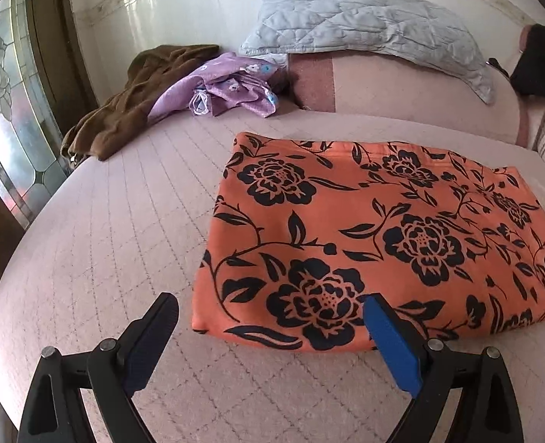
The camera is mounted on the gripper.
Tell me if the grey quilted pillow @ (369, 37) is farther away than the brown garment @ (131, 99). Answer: no
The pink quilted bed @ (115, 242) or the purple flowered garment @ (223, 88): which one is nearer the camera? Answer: the pink quilted bed
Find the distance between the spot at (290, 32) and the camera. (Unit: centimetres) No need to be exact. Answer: about 36cm
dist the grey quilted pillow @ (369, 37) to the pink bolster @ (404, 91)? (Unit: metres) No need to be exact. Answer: about 0.15m
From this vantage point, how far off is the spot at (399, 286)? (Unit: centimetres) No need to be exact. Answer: about 14cm
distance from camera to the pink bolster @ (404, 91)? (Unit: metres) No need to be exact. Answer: about 0.42m
